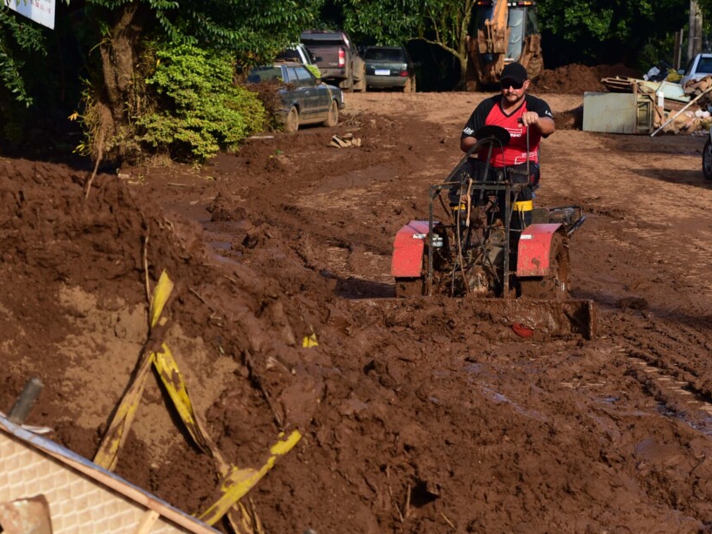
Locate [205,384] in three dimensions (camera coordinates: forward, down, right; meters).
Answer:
(6.82, 0.54, -0.69)

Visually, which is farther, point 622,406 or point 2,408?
point 622,406

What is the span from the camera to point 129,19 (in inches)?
923

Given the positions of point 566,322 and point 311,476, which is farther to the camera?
point 566,322

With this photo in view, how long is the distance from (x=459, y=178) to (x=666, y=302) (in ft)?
8.83

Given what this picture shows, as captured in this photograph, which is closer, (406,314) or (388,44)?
(406,314)

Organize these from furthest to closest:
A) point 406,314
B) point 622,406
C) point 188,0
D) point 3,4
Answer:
point 188,0, point 3,4, point 406,314, point 622,406

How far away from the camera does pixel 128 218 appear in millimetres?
7226

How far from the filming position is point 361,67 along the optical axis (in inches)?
1711

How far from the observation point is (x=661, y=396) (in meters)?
10.0

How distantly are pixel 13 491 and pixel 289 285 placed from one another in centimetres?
685

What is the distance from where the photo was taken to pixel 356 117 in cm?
3237

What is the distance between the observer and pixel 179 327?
6921 millimetres

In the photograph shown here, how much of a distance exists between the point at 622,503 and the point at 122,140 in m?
17.8

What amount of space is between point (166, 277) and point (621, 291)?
841cm

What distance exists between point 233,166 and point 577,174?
557 centimetres

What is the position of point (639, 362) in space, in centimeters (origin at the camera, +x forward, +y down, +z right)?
(1106, 71, 208)

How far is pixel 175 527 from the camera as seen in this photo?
4.97 metres

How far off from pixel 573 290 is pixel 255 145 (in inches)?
475

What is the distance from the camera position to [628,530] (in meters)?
7.26

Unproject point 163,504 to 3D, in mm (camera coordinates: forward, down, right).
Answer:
(4947, 793, -642)

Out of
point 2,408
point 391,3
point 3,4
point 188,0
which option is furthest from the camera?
point 391,3

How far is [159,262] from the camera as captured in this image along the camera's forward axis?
721 cm
